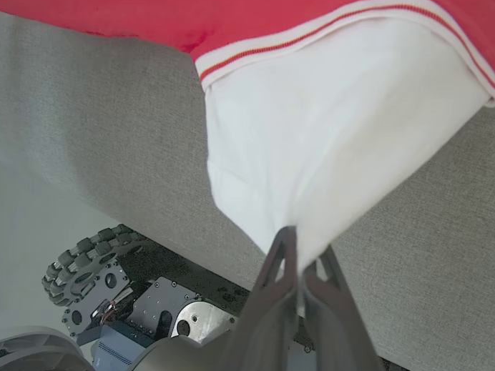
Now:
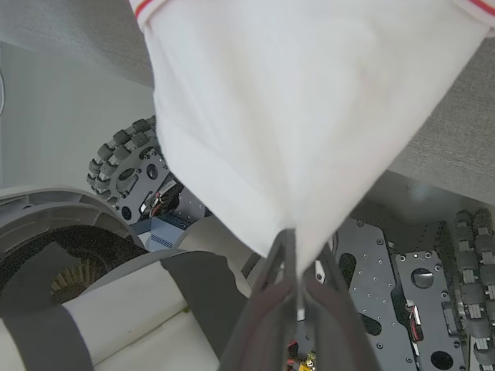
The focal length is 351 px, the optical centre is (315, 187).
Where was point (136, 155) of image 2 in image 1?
[97, 262]
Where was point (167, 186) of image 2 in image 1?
[124, 294]
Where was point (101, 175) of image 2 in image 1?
[58, 280]
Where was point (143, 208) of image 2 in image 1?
[95, 313]
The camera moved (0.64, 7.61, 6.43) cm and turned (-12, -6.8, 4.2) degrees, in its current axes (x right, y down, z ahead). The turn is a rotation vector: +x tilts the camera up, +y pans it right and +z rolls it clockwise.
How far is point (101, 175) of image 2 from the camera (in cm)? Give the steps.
Match in image 1: (58, 280)
Lens distortion: too large to triangulate
Estimated depth: about 57.8 cm
